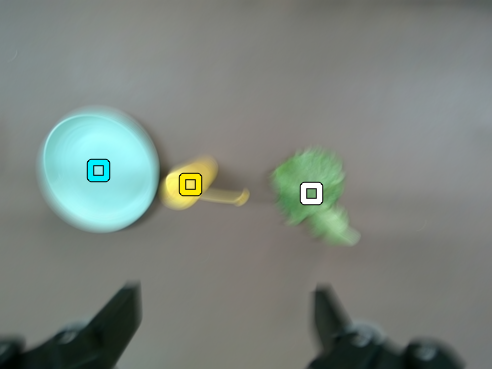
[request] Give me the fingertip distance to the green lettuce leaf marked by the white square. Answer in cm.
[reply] 34 centimetres
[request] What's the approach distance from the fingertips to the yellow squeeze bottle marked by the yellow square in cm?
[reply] 20 centimetres
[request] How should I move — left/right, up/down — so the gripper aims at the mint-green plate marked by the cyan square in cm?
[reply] left 24 centimetres / up 5 centimetres
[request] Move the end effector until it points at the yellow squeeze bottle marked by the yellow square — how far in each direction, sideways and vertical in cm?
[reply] left 6 centimetres / up 4 centimetres
